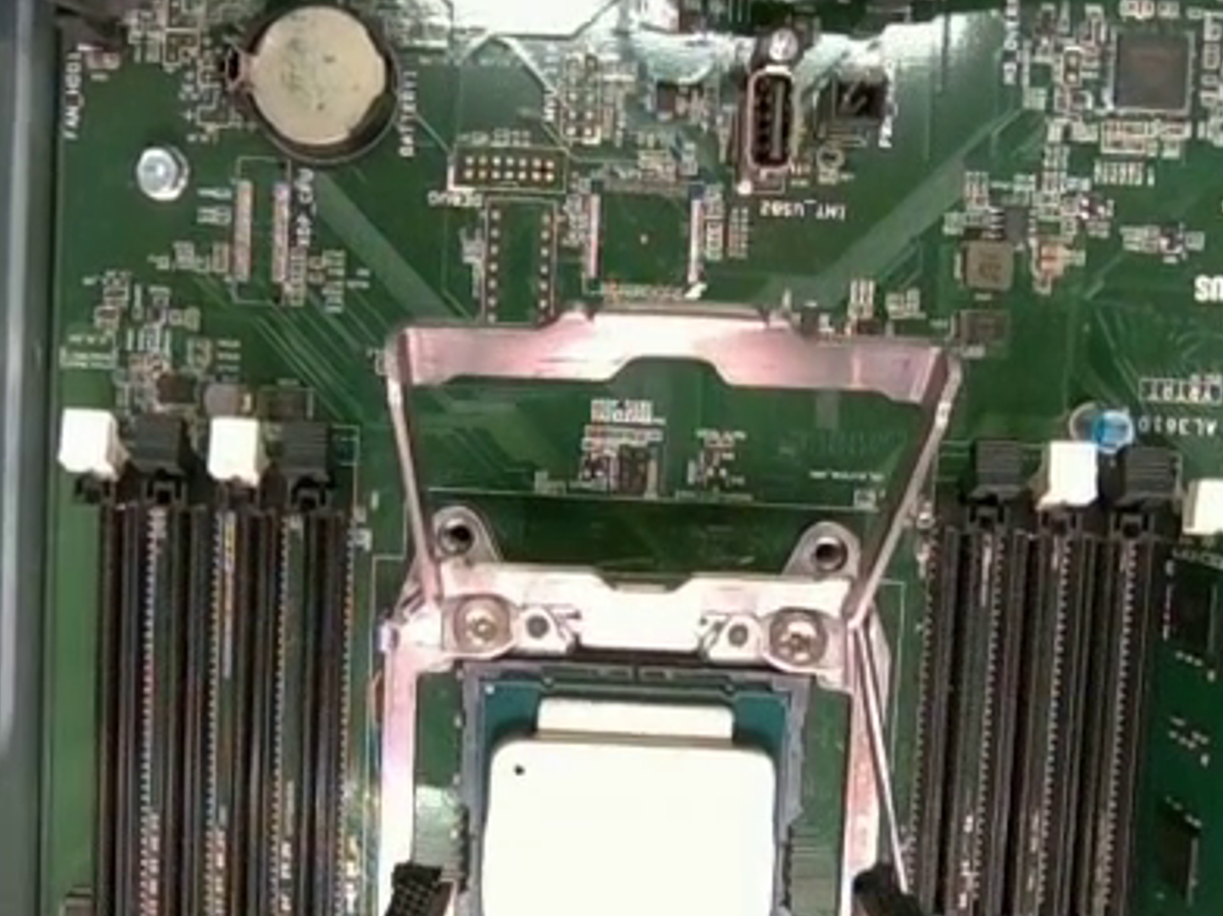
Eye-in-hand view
Q: Tell me how far into the scene the cpu sits, measured from the camera. Give it in centimeters. Answer in a sentence.
A: The depth of the cpu is 18.3 cm.
Q: Any idea how wide the coin battery is (centimeters)? Answer in a sentence.
A: Edge to edge, the coin battery spans 2.4 cm.
Q: What is the Euclidean distance between the green motherboard @ (1096, 192) and the cpu @ (633, 886) (centimeters)? Answer in a sentence.
A: The Euclidean distance from the green motherboard to the cpu measures 12.4 cm.
